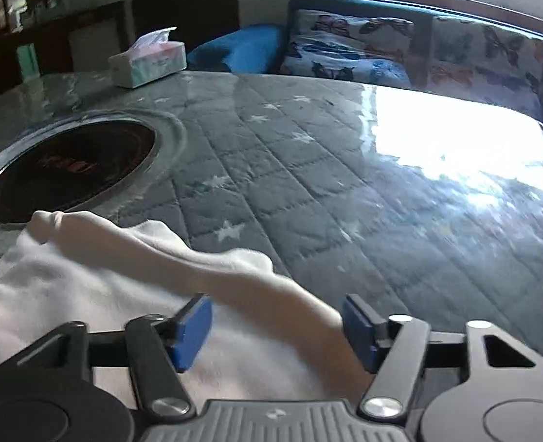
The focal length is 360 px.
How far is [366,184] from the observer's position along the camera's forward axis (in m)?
0.315

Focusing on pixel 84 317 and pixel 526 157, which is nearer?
pixel 84 317

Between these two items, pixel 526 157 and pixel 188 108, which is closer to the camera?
pixel 526 157

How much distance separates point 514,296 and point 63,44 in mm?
3364

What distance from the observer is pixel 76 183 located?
34.7 centimetres

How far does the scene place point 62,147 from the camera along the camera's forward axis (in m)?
0.418

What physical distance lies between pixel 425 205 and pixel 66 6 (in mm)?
2910

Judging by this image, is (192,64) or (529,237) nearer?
(529,237)

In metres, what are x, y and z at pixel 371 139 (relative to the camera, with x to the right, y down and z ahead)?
(0.111, -0.091, 0.385)

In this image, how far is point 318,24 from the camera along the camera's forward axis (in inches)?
63.96

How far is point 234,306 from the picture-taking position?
191 mm

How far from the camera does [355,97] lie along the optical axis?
1.599ft

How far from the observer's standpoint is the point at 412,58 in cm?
156.3

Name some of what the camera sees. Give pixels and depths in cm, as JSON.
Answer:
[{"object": "garment", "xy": [140, 280], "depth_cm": 20.7}]

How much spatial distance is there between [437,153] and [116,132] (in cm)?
39.5

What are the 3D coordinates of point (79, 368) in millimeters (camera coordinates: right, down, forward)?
(-40, 31, 64)

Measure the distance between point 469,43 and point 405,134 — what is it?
1464mm

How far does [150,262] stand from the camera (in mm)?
213
